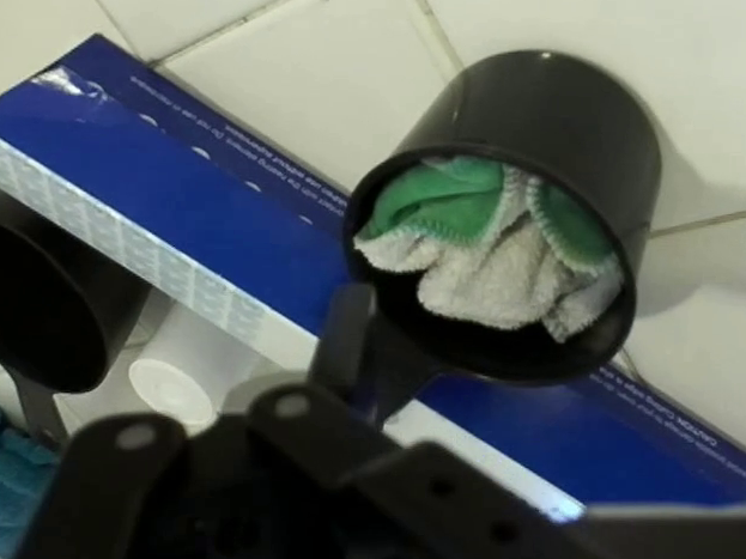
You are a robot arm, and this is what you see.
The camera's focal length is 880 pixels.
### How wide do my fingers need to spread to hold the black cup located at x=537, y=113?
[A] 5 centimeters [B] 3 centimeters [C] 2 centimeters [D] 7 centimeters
D

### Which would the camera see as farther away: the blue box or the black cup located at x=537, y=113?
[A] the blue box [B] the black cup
A

